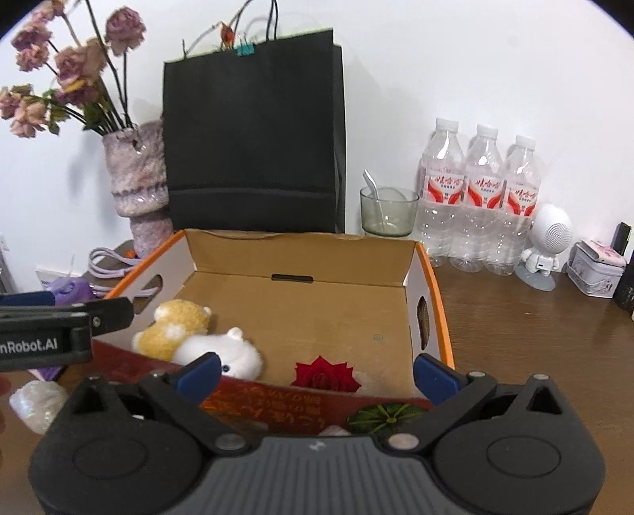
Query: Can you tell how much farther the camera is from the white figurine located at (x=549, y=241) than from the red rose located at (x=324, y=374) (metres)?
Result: 0.095 m
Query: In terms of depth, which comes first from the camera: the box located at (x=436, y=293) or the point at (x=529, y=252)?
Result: the box located at (x=436, y=293)
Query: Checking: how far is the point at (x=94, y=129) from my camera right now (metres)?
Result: 0.327 m
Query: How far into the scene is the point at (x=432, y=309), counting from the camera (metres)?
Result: 0.254 m
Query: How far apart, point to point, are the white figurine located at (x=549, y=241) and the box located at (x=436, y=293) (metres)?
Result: 0.275 m
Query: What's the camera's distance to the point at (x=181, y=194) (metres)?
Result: 0.383 m
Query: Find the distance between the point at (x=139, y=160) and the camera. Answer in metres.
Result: 0.363 m
